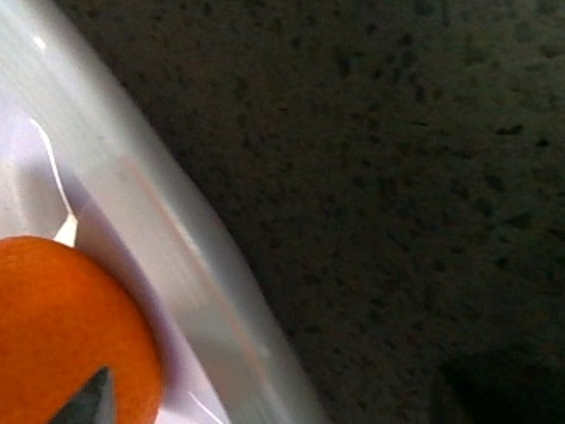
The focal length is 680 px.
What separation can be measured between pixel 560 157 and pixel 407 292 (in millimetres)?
31

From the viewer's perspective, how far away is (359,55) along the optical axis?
3.38 inches

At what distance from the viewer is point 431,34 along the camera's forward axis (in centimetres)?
7.9

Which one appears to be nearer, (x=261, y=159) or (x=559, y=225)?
(x=559, y=225)

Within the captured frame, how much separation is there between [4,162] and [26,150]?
0.016 m

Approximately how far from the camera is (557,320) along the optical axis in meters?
0.084

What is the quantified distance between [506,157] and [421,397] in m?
0.045

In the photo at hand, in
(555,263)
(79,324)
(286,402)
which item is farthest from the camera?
(79,324)

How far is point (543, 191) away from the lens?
0.257ft

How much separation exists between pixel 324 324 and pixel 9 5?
74 mm

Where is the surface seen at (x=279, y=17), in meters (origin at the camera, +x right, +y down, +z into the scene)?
(-0.001, -0.026, 0.091)

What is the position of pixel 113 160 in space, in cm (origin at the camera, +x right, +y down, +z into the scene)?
(-1.5, -0.5, 6.0)

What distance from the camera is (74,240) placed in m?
0.169

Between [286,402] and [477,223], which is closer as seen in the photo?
[286,402]

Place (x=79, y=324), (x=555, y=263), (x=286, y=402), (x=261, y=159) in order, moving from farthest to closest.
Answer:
(x=79, y=324) > (x=261, y=159) > (x=555, y=263) > (x=286, y=402)

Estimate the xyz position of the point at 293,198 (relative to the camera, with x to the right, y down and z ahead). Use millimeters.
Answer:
(1, -2, 106)

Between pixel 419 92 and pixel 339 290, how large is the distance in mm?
38

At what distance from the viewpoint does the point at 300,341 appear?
12.3 cm

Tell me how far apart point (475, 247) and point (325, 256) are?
0.026 m

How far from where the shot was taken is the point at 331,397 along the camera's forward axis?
0.124 m

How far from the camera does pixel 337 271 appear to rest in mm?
107

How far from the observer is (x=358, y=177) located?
0.095 metres

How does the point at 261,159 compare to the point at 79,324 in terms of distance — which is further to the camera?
the point at 79,324
